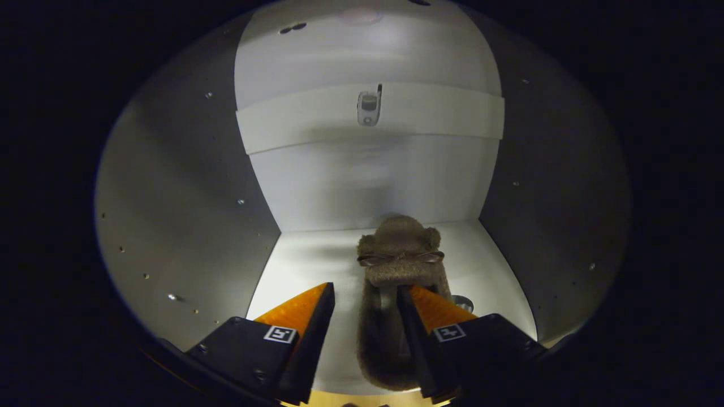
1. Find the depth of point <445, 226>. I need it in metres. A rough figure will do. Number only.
0.28
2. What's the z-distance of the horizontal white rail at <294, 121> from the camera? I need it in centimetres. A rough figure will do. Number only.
18
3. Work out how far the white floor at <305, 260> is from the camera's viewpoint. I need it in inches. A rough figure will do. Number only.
9
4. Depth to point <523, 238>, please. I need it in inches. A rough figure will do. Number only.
7
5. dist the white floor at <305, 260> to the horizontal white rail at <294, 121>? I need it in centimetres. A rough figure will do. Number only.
21
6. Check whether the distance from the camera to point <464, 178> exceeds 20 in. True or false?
false
